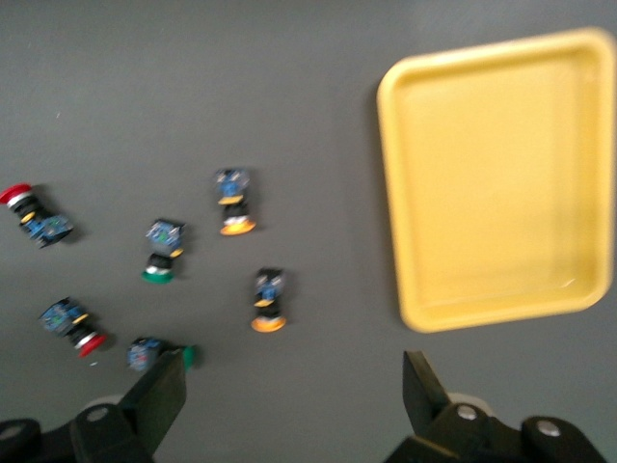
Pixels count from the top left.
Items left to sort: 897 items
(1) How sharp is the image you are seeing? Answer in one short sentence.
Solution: The image is slightly soft and blurry.
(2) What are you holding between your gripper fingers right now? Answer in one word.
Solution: Nothing
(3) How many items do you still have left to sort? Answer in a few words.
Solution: 897 items
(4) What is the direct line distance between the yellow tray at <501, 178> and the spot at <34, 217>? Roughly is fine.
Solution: Around 58 centimeters.
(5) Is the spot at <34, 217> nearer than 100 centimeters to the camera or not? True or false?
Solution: true
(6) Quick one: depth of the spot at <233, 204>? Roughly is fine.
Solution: Somewhere near 45 centimeters.
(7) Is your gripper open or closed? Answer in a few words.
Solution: It is open.
